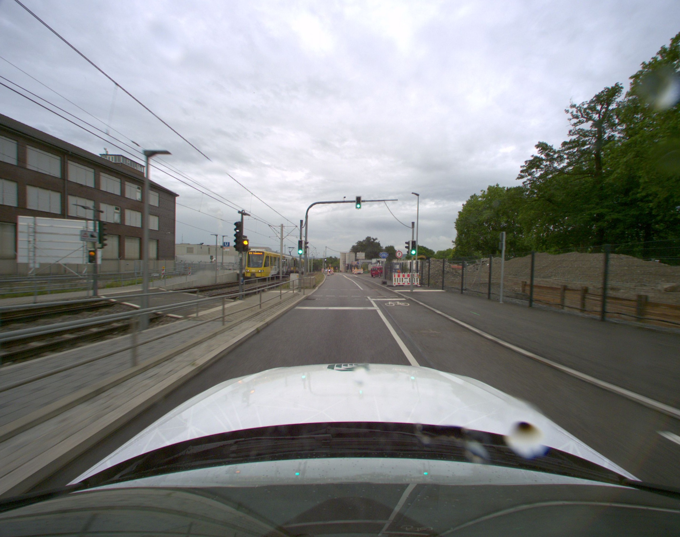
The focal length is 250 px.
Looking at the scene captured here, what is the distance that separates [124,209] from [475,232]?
76.7 meters

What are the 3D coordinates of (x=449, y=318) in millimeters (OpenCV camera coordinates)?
(3019, 1476, 7379)

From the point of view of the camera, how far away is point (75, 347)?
5646 millimetres

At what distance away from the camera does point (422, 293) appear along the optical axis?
14.9 meters

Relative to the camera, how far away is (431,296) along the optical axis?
490 inches

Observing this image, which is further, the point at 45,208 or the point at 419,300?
the point at 45,208

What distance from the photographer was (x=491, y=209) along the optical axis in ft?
223

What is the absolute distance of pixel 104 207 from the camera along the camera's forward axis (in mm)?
37148

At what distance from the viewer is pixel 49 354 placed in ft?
17.2

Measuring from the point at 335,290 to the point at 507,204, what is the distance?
34308 mm

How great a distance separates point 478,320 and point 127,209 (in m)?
53.0

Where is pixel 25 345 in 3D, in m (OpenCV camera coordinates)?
(-7.27, 1.76, 5.78)

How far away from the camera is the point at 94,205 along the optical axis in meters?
35.8

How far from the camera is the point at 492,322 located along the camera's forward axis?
21.8 feet

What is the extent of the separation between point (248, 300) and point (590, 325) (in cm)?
1213

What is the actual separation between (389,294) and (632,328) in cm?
960

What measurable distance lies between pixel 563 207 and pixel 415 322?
3752cm

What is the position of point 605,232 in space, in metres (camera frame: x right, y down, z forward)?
(33.15, -4.31, 32.40)

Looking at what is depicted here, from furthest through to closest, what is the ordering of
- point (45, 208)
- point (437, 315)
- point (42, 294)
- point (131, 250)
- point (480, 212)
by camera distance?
point (480, 212)
point (131, 250)
point (45, 208)
point (42, 294)
point (437, 315)

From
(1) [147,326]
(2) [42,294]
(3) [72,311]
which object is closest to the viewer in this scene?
(1) [147,326]

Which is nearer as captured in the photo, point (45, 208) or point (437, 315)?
point (437, 315)

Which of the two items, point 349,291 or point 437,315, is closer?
point 437,315

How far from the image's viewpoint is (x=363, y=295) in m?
14.2
